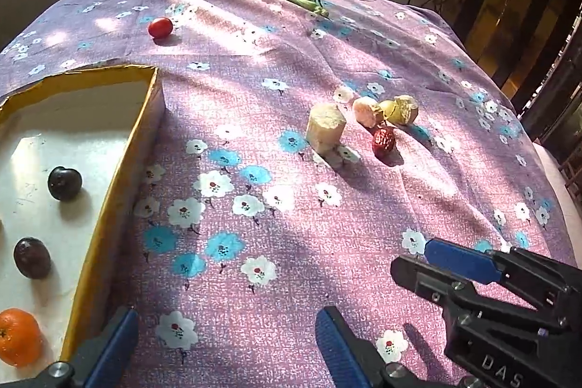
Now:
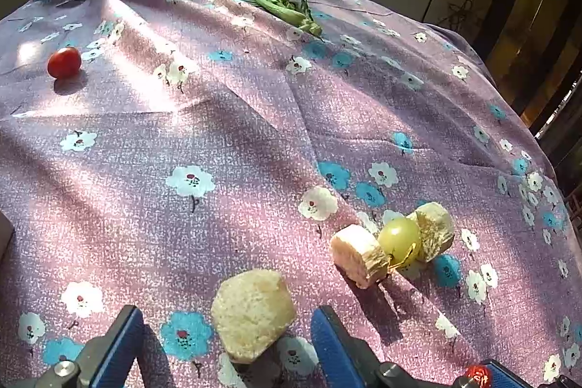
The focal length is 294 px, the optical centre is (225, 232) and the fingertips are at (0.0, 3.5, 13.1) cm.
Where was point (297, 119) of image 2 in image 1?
[323, 61]
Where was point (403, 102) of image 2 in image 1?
[385, 55]
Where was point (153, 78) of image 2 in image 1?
[232, 38]
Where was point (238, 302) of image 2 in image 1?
[321, 112]
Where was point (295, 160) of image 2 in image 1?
[328, 75]
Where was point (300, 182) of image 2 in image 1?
[332, 85]
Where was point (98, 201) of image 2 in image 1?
[230, 88]
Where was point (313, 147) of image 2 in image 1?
[334, 74]
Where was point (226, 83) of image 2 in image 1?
[283, 40]
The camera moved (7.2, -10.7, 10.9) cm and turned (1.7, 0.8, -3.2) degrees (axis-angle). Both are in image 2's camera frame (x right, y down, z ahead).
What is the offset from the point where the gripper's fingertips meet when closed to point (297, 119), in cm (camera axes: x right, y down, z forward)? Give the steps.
Match in image 1: (323, 61)
Lens distortion: too large to triangulate
Estimated depth ≈ 18.4 cm
Right of the camera ≈ 4.9 cm
Down from the camera ≈ -7.6 cm
Offset = (right, down, depth) − fingertips = (4.9, -7.6, 18.4) − (0.0, 3.5, 13.1) = (4.9, -11.1, 5.3) cm
Between the fingers? no
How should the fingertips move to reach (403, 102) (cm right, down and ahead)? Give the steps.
Match in image 1: (385, 55)
Lens distortion: too large to triangulate
Estimated depth ≈ 20.7 cm
Right of the camera ≈ 15.8 cm
Down from the camera ≈ -11.6 cm
Offset = (right, down, depth) − fingertips = (15.8, -11.6, 20.7) − (0.0, 3.5, 13.1) = (15.8, -15.1, 7.6) cm
Between the fingers? no
